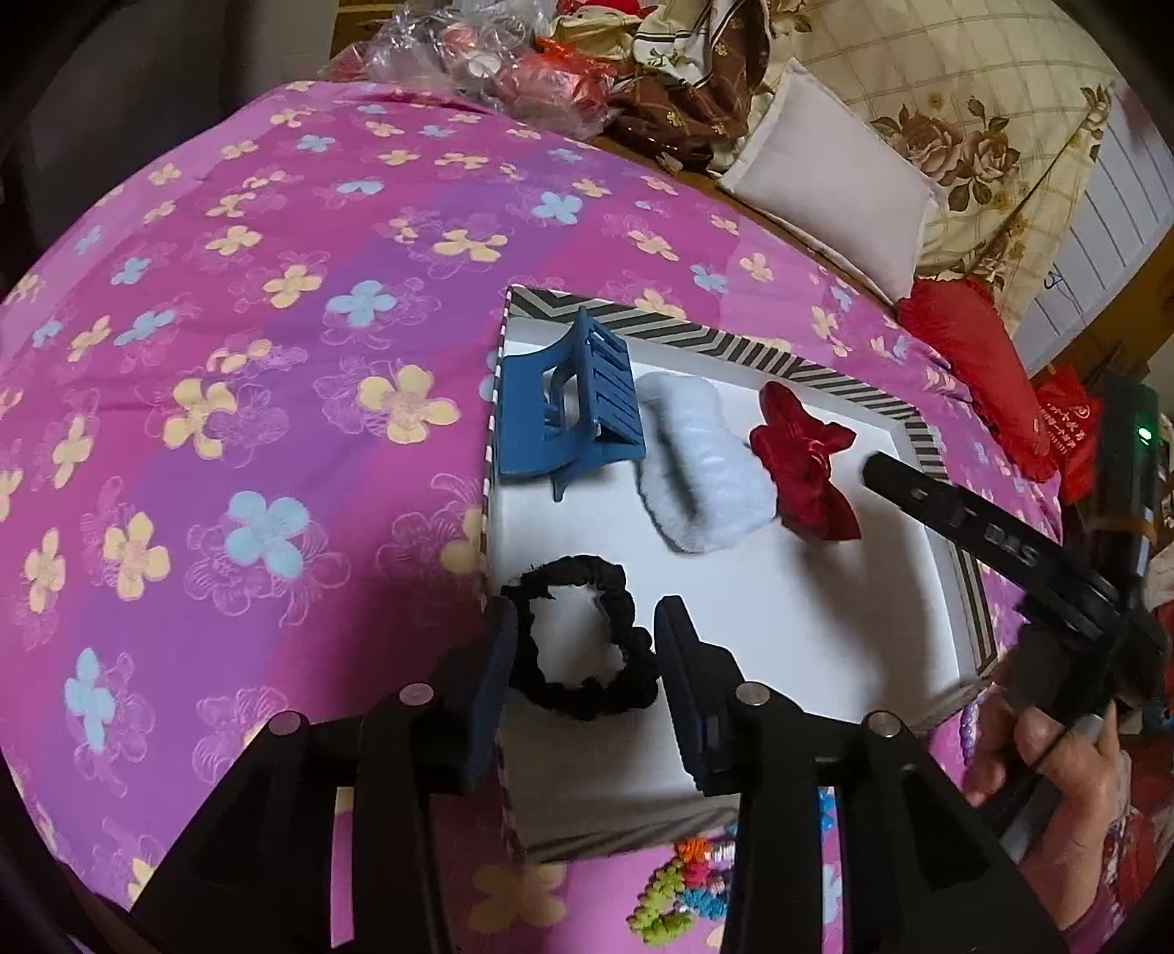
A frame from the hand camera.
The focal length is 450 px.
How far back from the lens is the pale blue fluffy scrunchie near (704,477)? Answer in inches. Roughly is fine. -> 7 inches.
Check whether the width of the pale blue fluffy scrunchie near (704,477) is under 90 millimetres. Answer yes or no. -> Yes.
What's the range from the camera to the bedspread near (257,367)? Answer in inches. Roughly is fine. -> 7 inches.
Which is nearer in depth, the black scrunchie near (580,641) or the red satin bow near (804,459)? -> The black scrunchie.
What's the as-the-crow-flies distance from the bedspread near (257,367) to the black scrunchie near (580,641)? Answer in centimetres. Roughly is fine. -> 20 centimetres.
